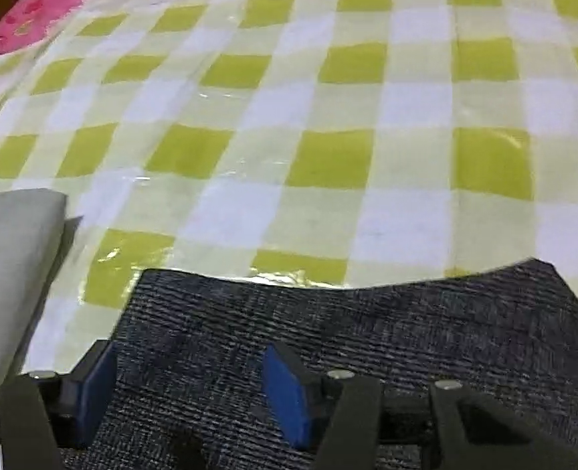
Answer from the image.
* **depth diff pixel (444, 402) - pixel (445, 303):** -11.8cm
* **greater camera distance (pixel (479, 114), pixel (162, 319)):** pixel (479, 114)
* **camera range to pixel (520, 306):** 19.7cm
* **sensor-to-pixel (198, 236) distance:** 31.0cm
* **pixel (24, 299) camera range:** 29.7cm
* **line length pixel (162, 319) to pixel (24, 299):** 14.7cm
